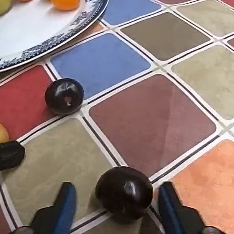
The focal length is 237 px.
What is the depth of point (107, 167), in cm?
14.5
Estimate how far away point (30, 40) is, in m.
0.226
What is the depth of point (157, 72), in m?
0.186
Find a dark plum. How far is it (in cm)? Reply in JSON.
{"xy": [123, 194], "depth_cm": 11.3}
